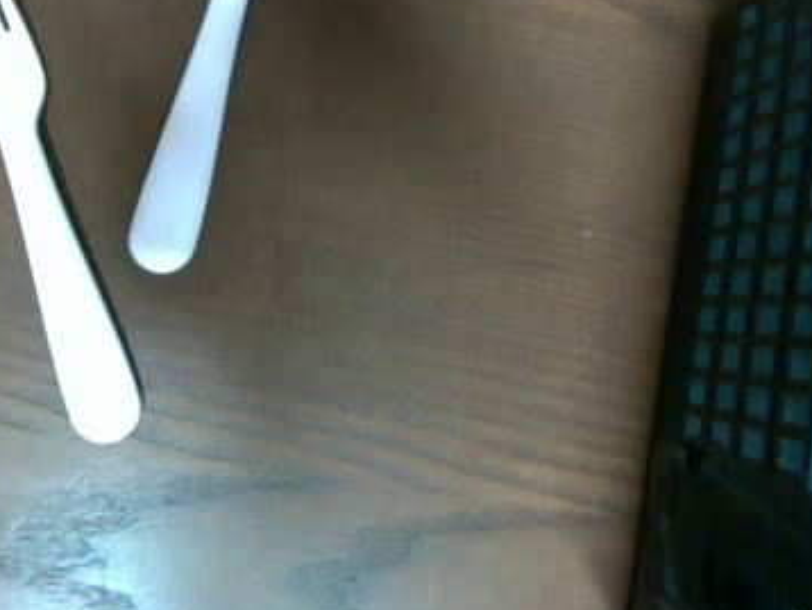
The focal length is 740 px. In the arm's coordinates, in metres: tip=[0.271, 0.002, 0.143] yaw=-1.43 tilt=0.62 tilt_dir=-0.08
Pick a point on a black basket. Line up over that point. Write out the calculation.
Black basket: at (792, 284)
Where the gripper would land: (234, 379)
Offset right in the image ≈ 0.156 m
Offset up in the image ≈ 0.030 m
Image right, in the arm's axes = (cos(yaw), sin(yaw)) = (cos(-1.43), sin(-1.43)) = (0.140, -0.990)
Image up, in the arm's axes = (-sin(yaw), cos(yaw)) = (0.990, 0.140)
Move = offset right × image right + offset up × image up = 0.156 × (0.140, -0.990) + 0.030 × (0.990, 0.140) = (0.052, -0.150) m
New position = tip + move = (0.271, 0.002) + (0.052, -0.150) = (0.323, -0.148) m
Distance to move = √(0.052² + (-0.150)²) = 0.159 m
Lined up already (within 0.02 m)? 0.159 ≥ 0.02, so no
